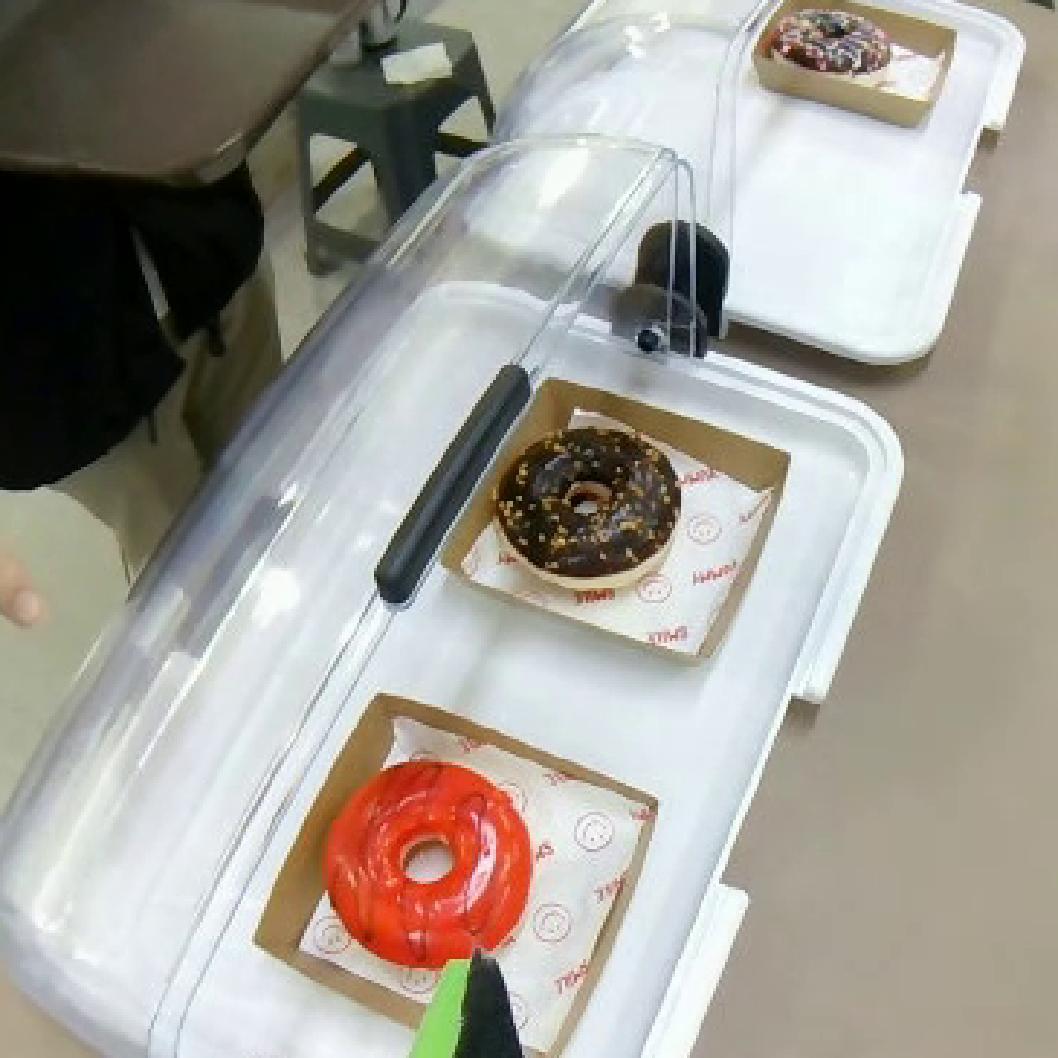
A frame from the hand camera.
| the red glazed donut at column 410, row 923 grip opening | 9 cm. |
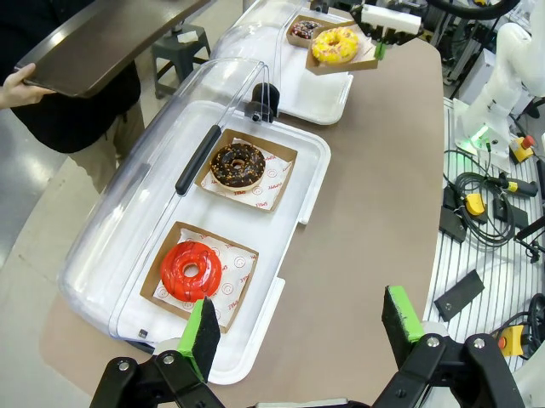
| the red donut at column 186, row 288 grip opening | 9 cm. |
